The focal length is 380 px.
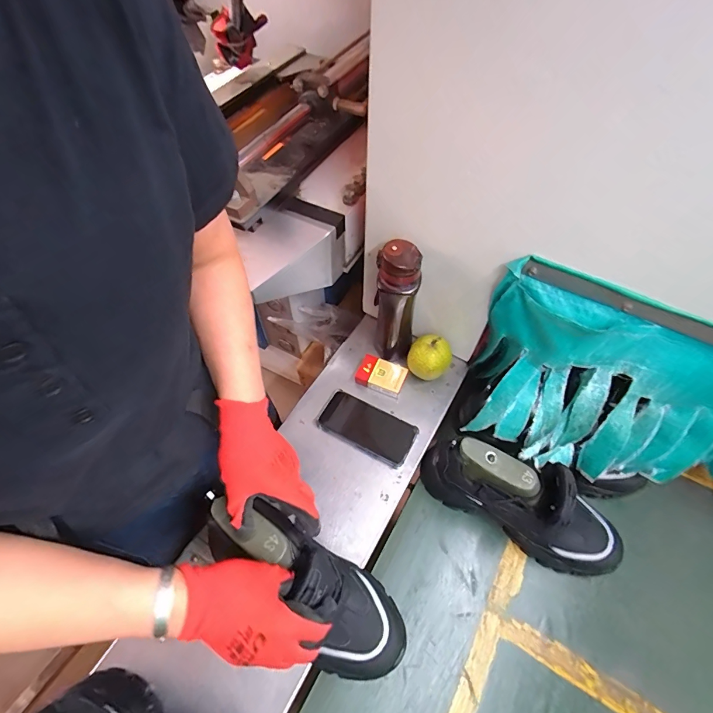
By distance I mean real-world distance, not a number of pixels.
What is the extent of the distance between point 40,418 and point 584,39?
35.3cm

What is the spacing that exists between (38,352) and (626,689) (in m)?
0.776

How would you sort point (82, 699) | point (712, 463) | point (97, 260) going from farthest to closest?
point (712, 463)
point (82, 699)
point (97, 260)

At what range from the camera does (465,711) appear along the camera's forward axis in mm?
504

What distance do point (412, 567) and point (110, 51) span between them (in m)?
0.659

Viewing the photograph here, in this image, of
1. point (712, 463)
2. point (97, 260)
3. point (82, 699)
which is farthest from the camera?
point (712, 463)

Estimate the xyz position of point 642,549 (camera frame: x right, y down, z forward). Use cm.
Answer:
(46.1, 31.1, 61.4)

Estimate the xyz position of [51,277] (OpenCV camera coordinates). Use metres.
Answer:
(-0.157, -0.040, 0.196)

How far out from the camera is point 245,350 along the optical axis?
1.385 feet

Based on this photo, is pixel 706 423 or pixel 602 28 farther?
pixel 706 423

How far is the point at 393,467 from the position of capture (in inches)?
24.91

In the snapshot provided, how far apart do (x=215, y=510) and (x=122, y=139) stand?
1.287ft

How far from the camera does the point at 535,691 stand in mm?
519

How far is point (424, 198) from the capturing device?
508 mm

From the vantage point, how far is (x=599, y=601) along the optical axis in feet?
1.910

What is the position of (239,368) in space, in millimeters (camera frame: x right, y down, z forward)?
(-128, 13, 416)

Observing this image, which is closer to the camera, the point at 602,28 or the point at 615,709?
the point at 602,28

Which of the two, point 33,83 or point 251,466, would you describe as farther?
point 251,466

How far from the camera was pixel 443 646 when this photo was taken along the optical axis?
545mm

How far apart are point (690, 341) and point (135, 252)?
613 millimetres

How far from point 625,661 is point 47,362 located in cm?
77.4

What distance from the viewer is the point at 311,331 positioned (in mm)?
1052

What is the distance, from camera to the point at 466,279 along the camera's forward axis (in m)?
0.604
